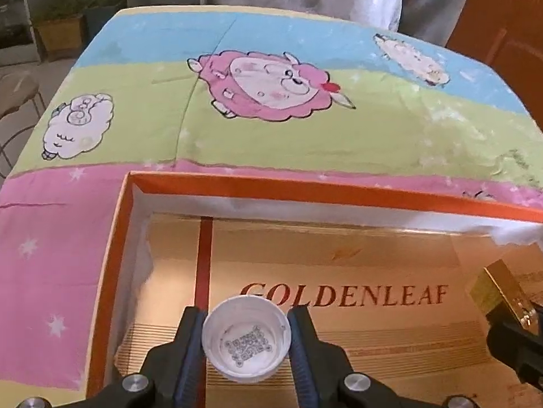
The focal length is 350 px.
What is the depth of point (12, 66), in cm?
135.1
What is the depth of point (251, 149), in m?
0.217
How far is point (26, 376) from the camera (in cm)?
12.3
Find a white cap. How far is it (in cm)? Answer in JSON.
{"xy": [246, 335], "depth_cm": 11.4}
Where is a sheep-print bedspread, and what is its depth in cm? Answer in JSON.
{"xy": [214, 90], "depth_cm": 25.0}
